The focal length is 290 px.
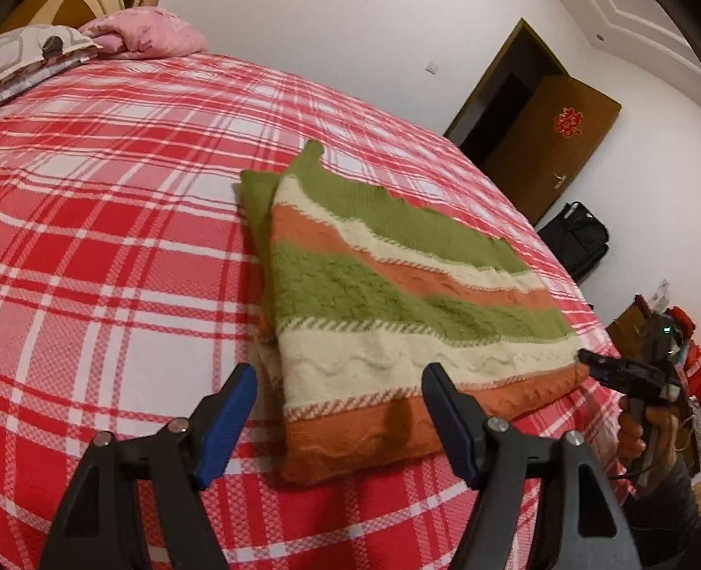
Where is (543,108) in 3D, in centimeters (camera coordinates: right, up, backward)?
(194.9, 177.0, -196.2)

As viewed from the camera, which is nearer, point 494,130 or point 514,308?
point 514,308

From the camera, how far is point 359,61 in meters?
1.58

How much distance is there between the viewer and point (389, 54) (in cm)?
157.6

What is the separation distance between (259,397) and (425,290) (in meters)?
0.15

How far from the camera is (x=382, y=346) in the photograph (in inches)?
5.28

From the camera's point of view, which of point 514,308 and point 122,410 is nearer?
point 122,410

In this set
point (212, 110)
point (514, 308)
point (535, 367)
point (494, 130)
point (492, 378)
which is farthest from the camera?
point (494, 130)

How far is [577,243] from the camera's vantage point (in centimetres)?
171.5

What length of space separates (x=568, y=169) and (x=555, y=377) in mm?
2586

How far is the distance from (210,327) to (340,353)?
0.225 feet

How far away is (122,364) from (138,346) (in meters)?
0.01

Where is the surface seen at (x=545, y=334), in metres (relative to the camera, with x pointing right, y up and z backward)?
(0.222, -0.054, -0.268)

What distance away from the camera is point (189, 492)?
45 millimetres

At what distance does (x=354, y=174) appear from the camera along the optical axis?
1.247ft

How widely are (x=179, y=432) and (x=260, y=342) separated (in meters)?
0.07

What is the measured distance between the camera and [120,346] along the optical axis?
0.328ft

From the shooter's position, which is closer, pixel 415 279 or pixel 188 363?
pixel 188 363

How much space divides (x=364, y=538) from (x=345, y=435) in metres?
0.06

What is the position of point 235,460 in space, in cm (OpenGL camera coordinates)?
(-4.7, -7.3, -9.6)

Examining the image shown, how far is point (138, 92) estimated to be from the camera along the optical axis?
0.28 meters

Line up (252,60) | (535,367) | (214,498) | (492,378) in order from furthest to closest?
(252,60) → (535,367) → (492,378) → (214,498)

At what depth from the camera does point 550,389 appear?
215 millimetres
